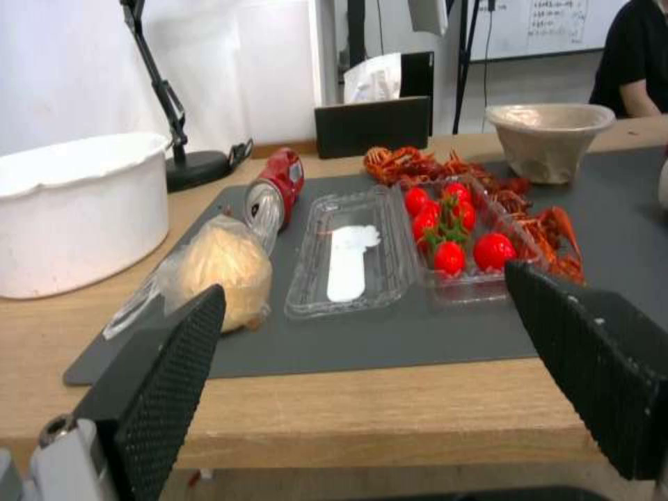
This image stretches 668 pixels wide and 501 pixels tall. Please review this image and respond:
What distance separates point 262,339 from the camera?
0.27m

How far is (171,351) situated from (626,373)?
4.11 inches

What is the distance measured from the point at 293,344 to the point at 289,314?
2.6 centimetres

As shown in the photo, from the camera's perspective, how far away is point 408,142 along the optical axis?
2.298 ft

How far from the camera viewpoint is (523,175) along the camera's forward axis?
19.35 inches

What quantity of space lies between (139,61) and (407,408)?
0.85 metres

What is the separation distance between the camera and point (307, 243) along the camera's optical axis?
38.2 centimetres

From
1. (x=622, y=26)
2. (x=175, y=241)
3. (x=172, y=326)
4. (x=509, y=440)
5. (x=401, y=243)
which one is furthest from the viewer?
(x=622, y=26)

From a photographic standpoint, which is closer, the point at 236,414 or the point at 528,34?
the point at 236,414

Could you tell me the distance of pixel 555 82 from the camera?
2.76 meters

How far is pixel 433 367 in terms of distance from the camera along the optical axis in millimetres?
229

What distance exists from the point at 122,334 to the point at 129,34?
0.69m

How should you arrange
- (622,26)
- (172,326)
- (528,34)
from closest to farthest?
(172,326), (622,26), (528,34)

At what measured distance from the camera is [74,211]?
1.080ft

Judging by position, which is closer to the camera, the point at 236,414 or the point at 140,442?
the point at 140,442

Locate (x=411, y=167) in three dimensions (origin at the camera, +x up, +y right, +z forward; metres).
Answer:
(0.100, 0.116, 0.509)

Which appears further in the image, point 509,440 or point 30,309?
point 30,309

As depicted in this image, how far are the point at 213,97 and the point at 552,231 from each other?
727mm

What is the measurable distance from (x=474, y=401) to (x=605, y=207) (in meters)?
0.33

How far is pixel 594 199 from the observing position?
424 millimetres

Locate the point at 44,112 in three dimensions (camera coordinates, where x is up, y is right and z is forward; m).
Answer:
(0.263, -0.693, 0.822)

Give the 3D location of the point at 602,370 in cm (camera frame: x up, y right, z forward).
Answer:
(-1.9, 6.2, 7.9)

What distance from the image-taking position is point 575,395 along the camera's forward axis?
3.51 inches
